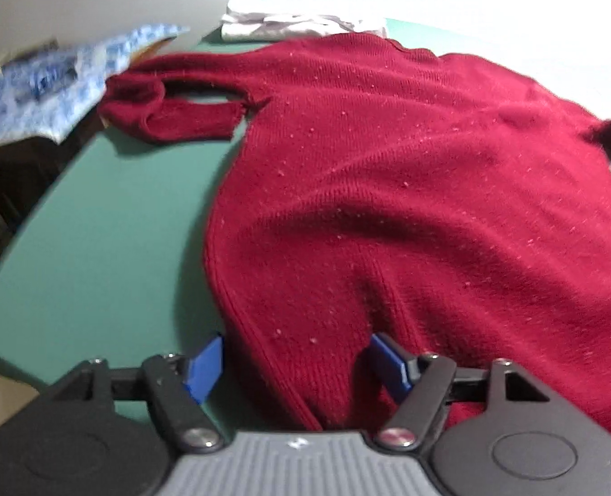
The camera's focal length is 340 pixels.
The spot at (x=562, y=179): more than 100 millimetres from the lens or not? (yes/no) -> yes
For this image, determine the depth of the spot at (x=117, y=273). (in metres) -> 0.188 metres
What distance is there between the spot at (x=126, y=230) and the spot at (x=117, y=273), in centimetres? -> 3.6 centimetres
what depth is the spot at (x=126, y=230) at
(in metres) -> 0.210 metres
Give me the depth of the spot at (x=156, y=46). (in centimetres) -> 56.4 centimetres
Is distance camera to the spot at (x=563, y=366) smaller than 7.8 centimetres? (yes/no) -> no
